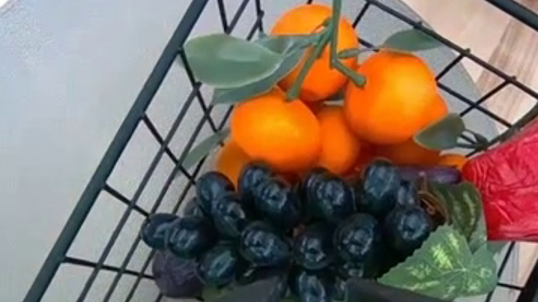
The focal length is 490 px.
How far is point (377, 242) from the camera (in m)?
0.190
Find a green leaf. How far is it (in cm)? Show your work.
Location: (230, 60)
Edge pixels: (188, 60), (280, 60)
Span in pixels = 280 - 188 = 92 px
Physical span ≈ 3.9 cm
Depth = focal length × physical span / span in pixels = 490 × 3.9 / 92 = 20.8 cm
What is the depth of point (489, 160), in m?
0.212
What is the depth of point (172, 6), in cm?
30.5
